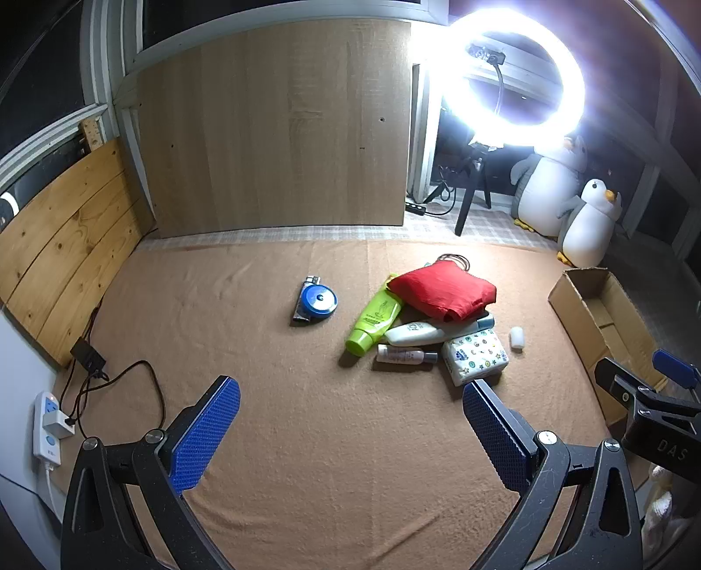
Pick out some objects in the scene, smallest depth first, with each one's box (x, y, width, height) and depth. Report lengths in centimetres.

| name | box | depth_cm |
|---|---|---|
| small white bottle | [377, 344, 61, 21] | 30.2 |
| white tube | [384, 313, 110, 34] | 30.2 |
| white plastic cap | [509, 327, 16, 25] | 32.1 |
| red fabric pouch | [387, 260, 109, 61] | 32.2 |
| green tube | [345, 274, 59, 83] | 35.0 |
| blue tape measure | [301, 285, 36, 34] | 35.4 |
| penguin plush toy | [510, 136, 78, 101] | 42.2 |

